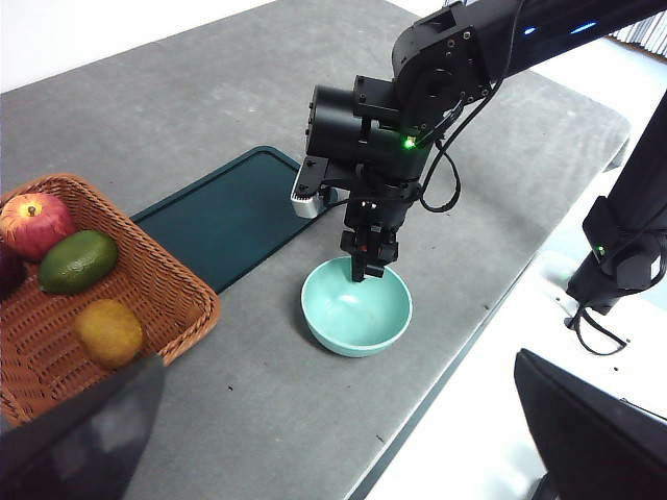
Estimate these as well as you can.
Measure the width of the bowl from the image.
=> 4.7 inches
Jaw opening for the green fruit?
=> 2.2 inches
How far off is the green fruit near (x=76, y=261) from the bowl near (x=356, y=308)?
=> 12.0 inches
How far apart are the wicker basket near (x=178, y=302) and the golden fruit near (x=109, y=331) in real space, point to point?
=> 2.9 inches
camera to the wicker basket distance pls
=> 19.8 inches
